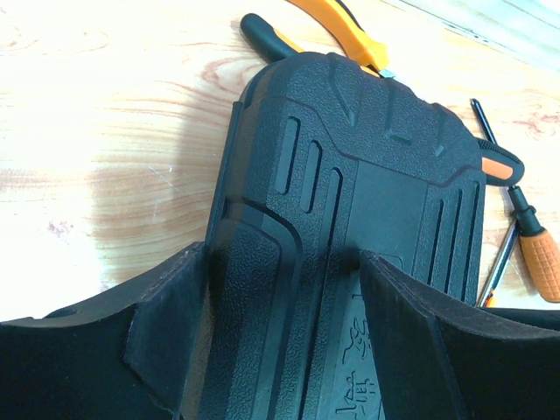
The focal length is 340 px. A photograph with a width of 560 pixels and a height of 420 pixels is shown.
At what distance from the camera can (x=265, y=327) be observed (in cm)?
12.8

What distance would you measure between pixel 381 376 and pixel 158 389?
0.228 ft

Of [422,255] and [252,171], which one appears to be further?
[422,255]

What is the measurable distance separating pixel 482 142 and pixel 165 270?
0.232 m

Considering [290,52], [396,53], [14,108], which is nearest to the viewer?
[14,108]

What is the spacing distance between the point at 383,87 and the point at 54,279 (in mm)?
177

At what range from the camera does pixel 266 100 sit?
13.7 centimetres

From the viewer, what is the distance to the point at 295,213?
5.27 inches

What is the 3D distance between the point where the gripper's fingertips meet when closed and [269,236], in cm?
2.2

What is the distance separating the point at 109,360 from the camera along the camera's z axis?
66 mm

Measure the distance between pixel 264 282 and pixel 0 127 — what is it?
0.456 feet

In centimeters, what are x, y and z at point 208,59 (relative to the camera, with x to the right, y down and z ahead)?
(-4.3, -8.6, 19.1)

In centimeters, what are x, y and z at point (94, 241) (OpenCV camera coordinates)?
(-9.3, 1.4, 16.6)

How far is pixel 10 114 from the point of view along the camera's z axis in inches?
6.04

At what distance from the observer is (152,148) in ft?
0.583

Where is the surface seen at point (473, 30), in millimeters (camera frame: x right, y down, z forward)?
(148, -144, 266)

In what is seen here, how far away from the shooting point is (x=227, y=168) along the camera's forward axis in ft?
0.483

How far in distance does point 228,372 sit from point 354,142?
104mm

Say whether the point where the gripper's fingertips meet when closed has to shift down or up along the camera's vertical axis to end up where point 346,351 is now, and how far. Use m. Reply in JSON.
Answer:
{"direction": "down", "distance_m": 0.040}

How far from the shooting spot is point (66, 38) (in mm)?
163

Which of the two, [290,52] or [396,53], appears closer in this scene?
[290,52]

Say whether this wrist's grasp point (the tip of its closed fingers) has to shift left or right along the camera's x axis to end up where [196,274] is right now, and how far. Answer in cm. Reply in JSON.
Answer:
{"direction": "left", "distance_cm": 3.2}

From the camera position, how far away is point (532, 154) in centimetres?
30.6

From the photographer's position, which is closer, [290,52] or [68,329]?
[68,329]

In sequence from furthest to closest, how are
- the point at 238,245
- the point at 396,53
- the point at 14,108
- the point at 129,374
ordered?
the point at 396,53 > the point at 14,108 > the point at 238,245 > the point at 129,374

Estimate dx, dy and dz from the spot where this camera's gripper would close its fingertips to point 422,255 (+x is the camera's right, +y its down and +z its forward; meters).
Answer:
(0.065, 0.002, 0.012)

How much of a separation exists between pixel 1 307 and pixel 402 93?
20.8 cm
